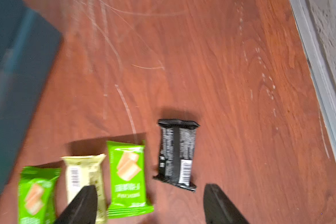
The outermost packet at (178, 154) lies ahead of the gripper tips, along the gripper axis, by 0.11 meters.
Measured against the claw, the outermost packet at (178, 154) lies right.
